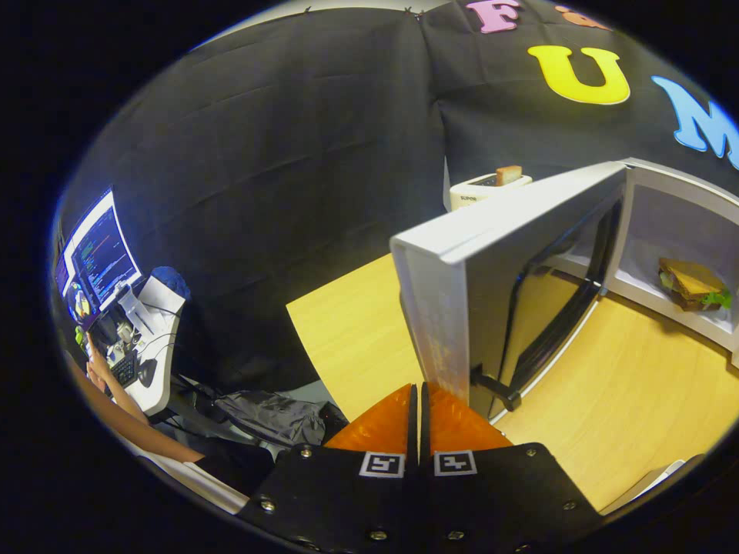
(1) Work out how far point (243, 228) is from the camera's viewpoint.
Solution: Roughly 0.750 m.
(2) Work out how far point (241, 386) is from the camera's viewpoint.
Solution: Roughly 0.998 m.
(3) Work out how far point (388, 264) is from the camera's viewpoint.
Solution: Roughly 0.578 m.
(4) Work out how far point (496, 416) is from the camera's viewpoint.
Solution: Roughly 0.204 m.
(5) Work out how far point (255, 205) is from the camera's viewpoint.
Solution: Roughly 0.734 m.
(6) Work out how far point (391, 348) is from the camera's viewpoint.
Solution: Roughly 0.349 m.
